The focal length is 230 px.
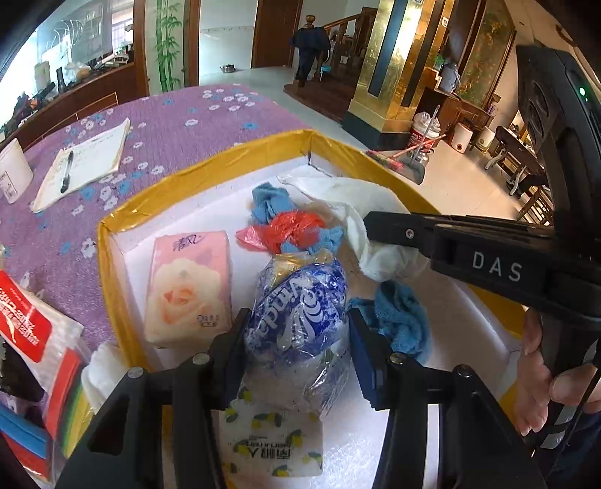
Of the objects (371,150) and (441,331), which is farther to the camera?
(371,150)

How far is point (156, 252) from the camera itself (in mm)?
136

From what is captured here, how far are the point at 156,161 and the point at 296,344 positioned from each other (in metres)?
0.284

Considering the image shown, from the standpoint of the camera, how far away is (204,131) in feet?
0.958

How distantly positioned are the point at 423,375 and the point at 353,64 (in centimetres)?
348.2

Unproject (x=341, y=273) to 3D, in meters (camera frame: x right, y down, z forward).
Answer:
(0.022, 0.011, 0.123)

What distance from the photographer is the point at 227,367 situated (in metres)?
0.073

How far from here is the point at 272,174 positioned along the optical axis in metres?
0.222

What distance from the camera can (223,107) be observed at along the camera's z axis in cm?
35.3

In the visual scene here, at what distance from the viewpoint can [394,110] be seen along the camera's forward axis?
5.144 feet

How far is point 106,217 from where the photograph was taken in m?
0.129

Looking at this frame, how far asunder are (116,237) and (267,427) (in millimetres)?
174

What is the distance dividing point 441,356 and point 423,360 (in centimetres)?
4.6

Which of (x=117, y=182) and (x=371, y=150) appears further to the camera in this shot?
(x=371, y=150)

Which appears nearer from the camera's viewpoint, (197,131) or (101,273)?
(101,273)

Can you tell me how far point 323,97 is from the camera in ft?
7.441

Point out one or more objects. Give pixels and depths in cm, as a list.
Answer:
- blue-printed plastic pack [301, 320]: 9.5 cm
- yellow-rimmed box [210, 166]: 17.8 cm

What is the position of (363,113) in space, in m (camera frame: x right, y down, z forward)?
(0.569, -1.255, 1.755)
